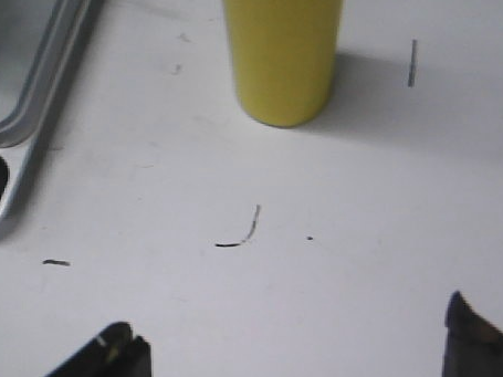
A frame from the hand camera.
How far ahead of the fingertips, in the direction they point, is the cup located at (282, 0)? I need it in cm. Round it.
17 cm.
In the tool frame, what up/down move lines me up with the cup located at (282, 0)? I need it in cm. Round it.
Up by 7 cm.
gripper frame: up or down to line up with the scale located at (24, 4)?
Up.
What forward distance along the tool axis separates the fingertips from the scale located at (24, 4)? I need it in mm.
257 mm.
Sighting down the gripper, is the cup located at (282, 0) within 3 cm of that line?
Nope.
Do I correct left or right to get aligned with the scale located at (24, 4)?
Left.
